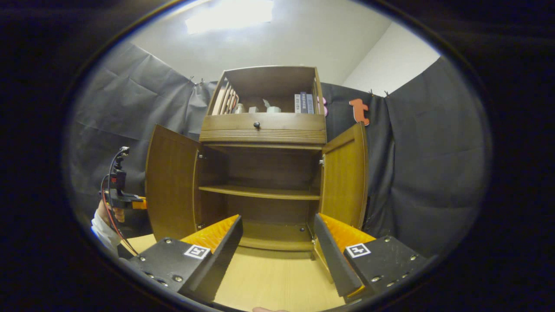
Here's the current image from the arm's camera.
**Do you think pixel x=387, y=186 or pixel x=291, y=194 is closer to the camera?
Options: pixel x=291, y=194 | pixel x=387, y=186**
pixel x=291, y=194

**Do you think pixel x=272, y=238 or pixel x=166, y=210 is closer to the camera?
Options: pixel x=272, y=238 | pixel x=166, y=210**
pixel x=166, y=210

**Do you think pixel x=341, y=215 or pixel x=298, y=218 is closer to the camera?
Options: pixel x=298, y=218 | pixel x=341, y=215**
pixel x=341, y=215

